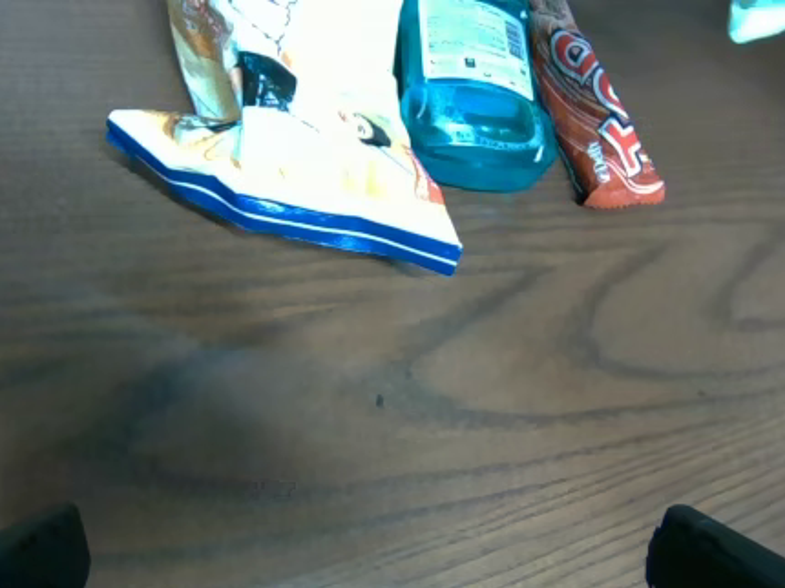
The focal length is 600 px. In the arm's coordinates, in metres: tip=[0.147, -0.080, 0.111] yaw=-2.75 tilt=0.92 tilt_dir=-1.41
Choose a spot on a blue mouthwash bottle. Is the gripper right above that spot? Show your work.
Blue mouthwash bottle: pixel (477, 119)
Where the gripper would land: (260, 573)
Error right in the picture ≈ 0.078 m
Error up in the picture ≈ 0.192 m
Picture right, in the arm's axes = (cos(yaw), sin(yaw)) = (cos(-2.75), sin(-2.75)) = (-0.924, -0.382)
Picture up, in the arm's axes = (-sin(yaw), cos(yaw)) = (0.382, -0.924)
Move = error right * picture right + error up * picture up = 0.078 * (-0.924, -0.382) + 0.192 * (0.382, -0.924) = (0.001, -0.207) m
Goal = tip + move = (0.147, -0.080) + (0.001, -0.207) = (0.148, -0.287) m
Length of the move = sqrt(0.001^2 + (-0.207)^2) = 0.207 m
Lined up (within 0.02 m)? 0.207 >= 0.02, so no
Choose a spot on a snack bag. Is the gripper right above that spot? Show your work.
Snack bag: pixel (291, 161)
Where the gripper would land: (260, 573)
Error right in the picture ≈ -0.006 m (as if seen from straight overhead; perspective puts the point's pixel right of the landing spot)
Error up in the picture ≈ 0.140 m
Picture right, in the arm's axes = (cos(yaw), sin(yaw)) = (cos(-2.75), sin(-2.75)) = (-0.924, -0.382)
Picture up, in the arm's axes = (-sin(yaw), cos(yaw)) = (0.382, -0.924)
Move = error right * picture right + error up * picture up = -0.006 * (-0.924, -0.382) + 0.140 * (0.382, -0.924) = (0.059, -0.127) m
Goal = tip + move = (0.147, -0.080) + (0.059, -0.127) = (0.206, -0.207) m
Length of the move = sqrt(0.059^2 + (-0.127)^2) = 0.140 m
Lined up (within 0.02 m)? 0.140 >= 0.02, so no
